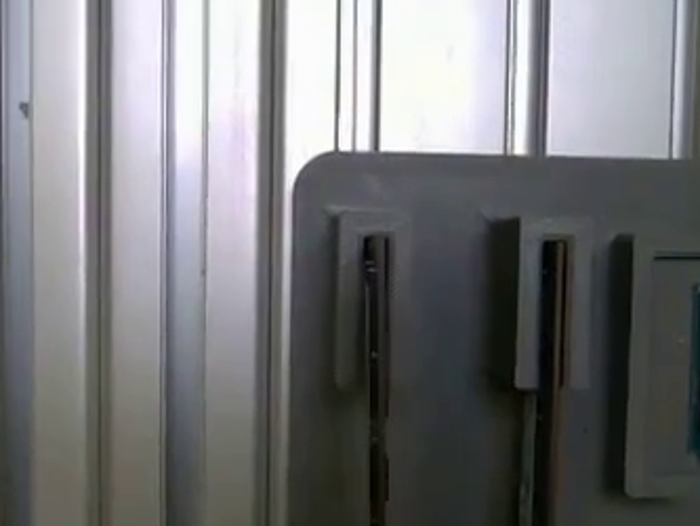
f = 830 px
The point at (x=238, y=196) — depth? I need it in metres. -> Estimated at 0.191 m.
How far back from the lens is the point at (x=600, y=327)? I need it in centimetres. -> The point at (x=600, y=327) sits about 18.5 cm away.
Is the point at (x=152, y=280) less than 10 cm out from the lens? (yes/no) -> No.
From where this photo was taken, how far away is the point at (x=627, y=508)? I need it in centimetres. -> Approximately 18.8 cm.
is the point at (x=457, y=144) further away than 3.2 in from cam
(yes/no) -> Yes.
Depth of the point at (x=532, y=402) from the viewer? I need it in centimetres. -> 18.0 cm, roughly.
